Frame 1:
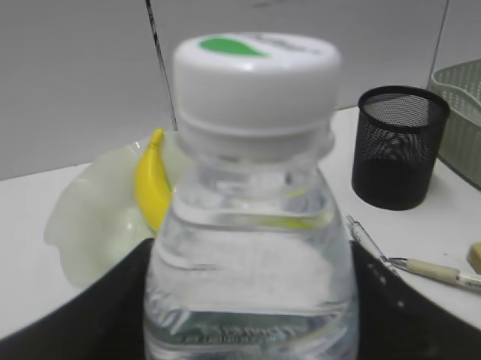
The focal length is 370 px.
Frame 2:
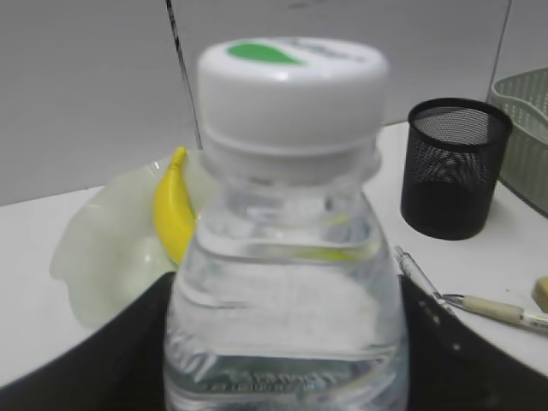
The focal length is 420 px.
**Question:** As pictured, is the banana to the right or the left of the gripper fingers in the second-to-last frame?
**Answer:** Left

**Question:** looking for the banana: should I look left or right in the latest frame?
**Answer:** Left

